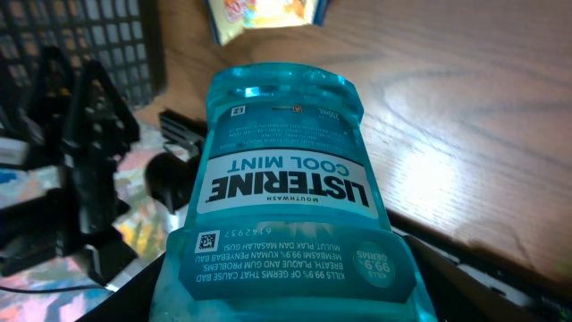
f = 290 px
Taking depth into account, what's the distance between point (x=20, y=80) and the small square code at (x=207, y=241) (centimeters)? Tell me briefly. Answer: Approximately 45.6 centimetres.
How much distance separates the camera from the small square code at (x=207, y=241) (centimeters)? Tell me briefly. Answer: It's 7.2 centimetres away.
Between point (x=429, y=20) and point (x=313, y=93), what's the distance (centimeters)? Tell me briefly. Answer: The distance is about 24.9 centimetres.
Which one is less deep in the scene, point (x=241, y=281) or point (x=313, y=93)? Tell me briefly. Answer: It's point (x=241, y=281).
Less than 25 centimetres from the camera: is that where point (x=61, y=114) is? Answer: No.
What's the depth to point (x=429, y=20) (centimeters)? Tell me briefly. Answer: 28.7 centimetres.
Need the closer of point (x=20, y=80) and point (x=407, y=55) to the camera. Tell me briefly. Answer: Point (x=407, y=55), I think.
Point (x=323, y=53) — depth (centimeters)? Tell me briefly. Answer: Depth: 36.7 centimetres.
